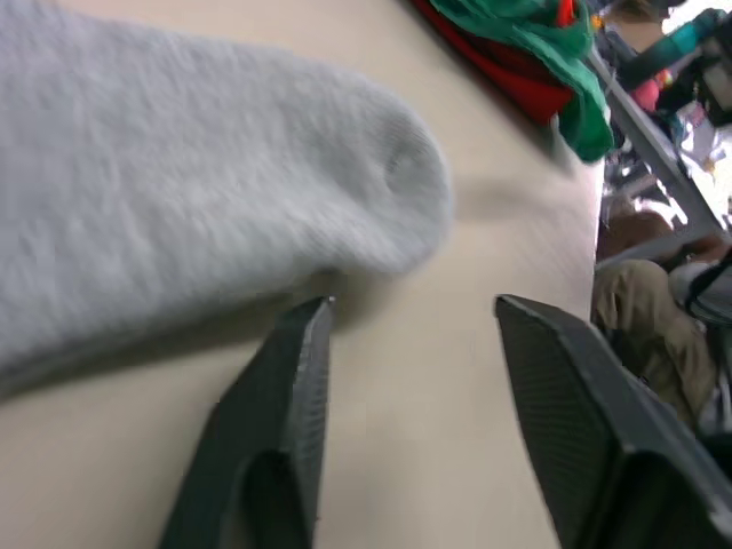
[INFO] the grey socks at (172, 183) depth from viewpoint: 8.8 centimeters
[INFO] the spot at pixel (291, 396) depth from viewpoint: 6.4 centimeters
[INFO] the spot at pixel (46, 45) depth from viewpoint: 8.7 centimeters
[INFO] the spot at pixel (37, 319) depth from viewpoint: 6.7 centimeters
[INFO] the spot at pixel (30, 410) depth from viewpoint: 7.1 centimeters
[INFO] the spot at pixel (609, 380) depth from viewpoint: 6.4 centimeters
